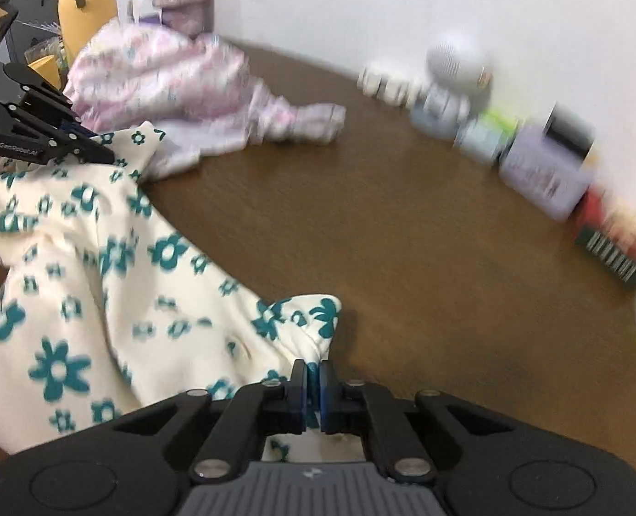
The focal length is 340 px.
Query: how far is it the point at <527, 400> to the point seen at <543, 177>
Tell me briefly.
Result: About 25.3 cm.
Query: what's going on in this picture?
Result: a black gripper is pinching a corner of a white cloth with a teal flower print on a brown table, with another gripper at the left, a pink patterned cloth behind and a row of small items along the wall.
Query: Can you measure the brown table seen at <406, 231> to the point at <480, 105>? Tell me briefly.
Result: Around 25.6 cm.
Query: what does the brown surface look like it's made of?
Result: wood, or something wood-look
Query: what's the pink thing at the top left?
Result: a crumpled patterned cloth
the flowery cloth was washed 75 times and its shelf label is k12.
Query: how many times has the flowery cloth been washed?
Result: 75 times
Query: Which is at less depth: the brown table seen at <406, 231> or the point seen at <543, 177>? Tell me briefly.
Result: The brown table is closest.
